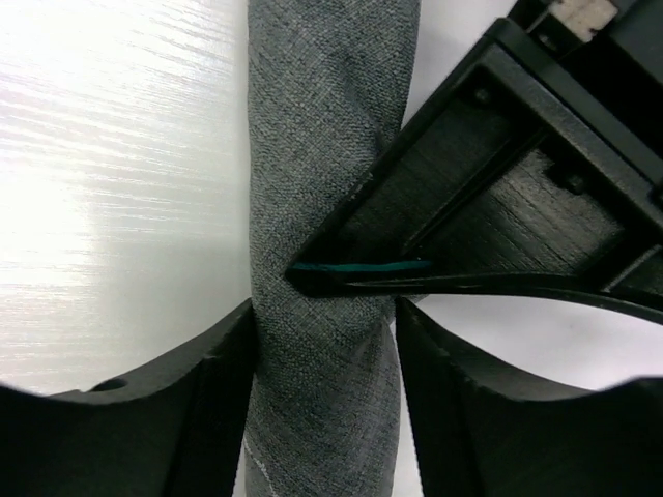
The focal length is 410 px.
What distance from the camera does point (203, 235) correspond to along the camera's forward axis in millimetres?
141

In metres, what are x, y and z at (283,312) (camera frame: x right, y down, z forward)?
(-0.015, 0.020, 0.127)

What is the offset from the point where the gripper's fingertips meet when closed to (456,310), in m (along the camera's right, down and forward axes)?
(0.062, 0.008, 0.044)

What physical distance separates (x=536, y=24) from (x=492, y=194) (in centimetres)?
3.7

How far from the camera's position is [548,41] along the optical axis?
8.0 centimetres

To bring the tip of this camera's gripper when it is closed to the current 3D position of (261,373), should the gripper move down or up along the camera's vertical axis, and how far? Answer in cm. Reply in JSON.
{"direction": "down", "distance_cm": 2.0}

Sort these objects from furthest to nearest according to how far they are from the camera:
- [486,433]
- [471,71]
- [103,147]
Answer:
[103,147], [471,71], [486,433]

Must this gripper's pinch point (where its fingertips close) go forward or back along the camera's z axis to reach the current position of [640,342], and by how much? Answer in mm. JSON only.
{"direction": "forward", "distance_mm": 114}

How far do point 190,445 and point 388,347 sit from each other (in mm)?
85

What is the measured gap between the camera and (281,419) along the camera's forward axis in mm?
133

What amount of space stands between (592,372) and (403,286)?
0.21 m

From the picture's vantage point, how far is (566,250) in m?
0.10

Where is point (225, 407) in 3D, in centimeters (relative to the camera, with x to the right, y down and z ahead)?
(-2.7, 4.0, 10.3)

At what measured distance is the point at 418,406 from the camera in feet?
0.37

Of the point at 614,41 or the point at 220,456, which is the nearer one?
the point at 614,41

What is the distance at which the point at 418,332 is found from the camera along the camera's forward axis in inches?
4.44

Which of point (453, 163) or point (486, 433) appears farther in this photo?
point (453, 163)

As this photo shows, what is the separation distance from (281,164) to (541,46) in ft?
0.24

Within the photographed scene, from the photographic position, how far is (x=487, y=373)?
0.08 m

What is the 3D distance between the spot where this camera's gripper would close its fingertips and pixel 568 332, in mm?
164

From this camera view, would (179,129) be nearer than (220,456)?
No

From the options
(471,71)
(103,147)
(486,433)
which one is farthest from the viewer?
(103,147)

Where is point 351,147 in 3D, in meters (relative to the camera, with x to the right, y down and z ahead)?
(0.007, -0.031, 0.123)

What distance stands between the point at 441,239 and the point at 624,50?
5.4cm

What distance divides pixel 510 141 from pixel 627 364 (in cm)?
24.8

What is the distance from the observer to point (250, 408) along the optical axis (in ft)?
0.45

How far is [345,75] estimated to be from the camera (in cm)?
12.3
